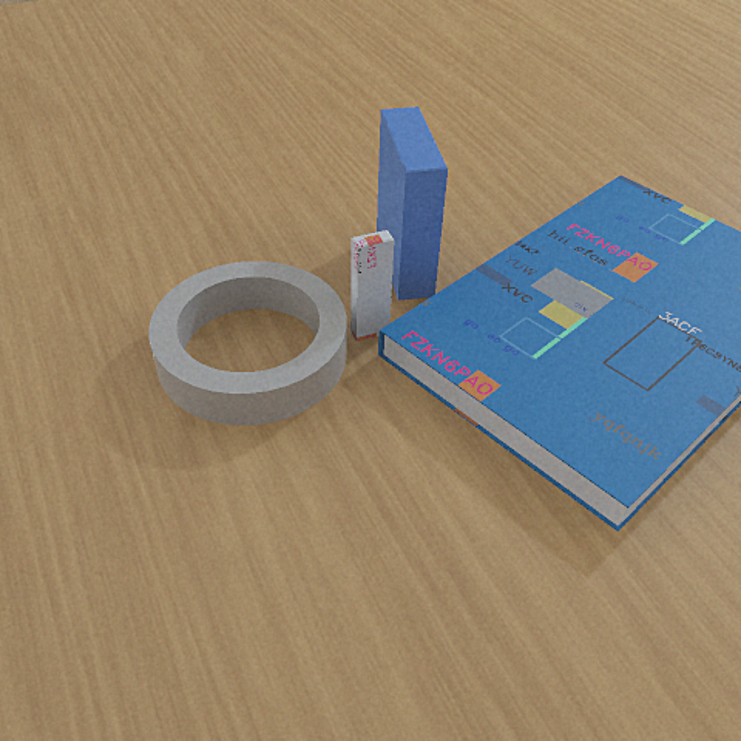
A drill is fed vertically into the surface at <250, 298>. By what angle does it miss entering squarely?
~90°
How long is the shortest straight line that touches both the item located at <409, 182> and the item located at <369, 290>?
~2.2 cm
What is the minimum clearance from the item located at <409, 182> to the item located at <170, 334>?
~4.2 cm
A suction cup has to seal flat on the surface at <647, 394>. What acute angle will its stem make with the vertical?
~0°
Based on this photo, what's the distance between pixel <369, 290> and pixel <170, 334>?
~10.7 cm
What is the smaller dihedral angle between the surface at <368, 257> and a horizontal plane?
~90°
